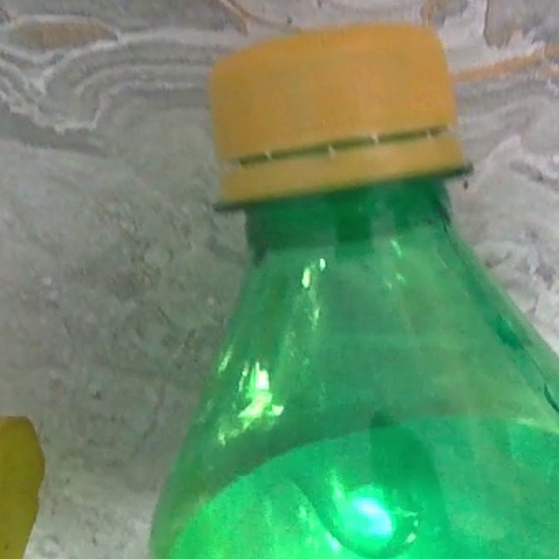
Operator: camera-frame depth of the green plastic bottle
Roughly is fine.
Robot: 9 centimetres
